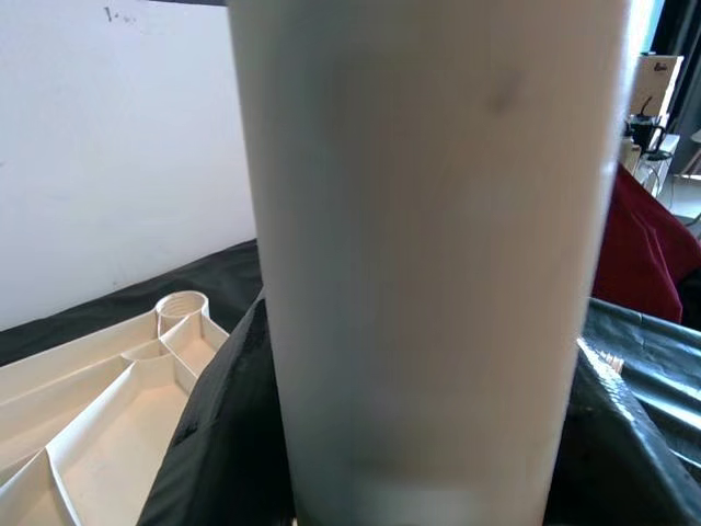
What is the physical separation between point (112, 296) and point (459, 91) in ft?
2.101

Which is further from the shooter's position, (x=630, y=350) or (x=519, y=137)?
(x=630, y=350)

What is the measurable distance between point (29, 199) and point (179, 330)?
0.246 metres

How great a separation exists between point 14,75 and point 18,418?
0.356m

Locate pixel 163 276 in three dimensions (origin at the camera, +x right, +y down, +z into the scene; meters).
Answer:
(-0.277, 0.022, 0.638)

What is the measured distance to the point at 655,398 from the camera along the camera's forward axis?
44.5 cm

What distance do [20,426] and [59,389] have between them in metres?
0.035

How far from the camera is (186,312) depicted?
0.487m

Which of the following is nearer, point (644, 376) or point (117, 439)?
point (117, 439)

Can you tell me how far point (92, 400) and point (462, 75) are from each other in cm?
40.4

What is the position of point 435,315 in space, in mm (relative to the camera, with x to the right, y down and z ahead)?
(9, 6, 49)

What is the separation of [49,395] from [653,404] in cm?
54.7

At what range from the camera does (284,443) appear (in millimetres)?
64

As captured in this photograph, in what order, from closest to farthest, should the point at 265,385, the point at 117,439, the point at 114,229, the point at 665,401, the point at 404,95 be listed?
the point at 404,95 → the point at 265,385 → the point at 117,439 → the point at 665,401 → the point at 114,229

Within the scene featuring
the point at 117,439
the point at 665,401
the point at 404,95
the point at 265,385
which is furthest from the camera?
the point at 665,401

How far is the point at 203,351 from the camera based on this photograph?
442 mm

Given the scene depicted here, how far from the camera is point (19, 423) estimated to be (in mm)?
321

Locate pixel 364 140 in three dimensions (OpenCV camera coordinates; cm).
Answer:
(0.1, -1.2, 4.4)

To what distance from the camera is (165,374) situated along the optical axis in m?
0.389

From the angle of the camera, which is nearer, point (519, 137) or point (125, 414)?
point (519, 137)

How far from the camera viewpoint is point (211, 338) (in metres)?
0.457

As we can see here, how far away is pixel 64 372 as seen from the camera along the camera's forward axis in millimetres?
365

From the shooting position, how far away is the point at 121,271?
60.6 centimetres
